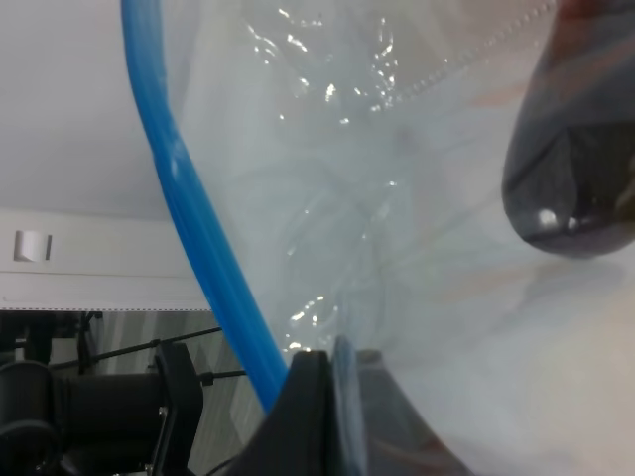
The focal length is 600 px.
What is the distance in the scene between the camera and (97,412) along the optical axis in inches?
4.02

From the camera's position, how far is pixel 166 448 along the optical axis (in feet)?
2.004

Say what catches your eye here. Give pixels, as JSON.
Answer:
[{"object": "blue strip", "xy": [189, 197]}]

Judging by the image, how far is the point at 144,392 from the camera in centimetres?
60.6

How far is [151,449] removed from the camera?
2.038 ft

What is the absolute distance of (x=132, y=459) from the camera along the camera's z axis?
613 millimetres
